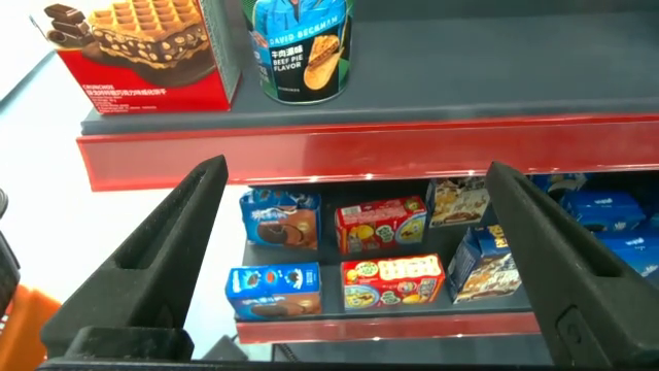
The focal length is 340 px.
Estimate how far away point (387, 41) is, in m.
0.294
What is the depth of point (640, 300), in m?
0.073
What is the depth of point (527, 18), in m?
0.315
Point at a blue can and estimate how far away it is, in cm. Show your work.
Position in the image: (302, 52)
Endpoints: (254, 52), (349, 52)
Apparent size = 349 − 254 = 95 px
Real size ≈ 6.3 cm
Distance from the camera = focal length × real size / apparent size = 340 × 6.3 / 95 = 22.5 cm
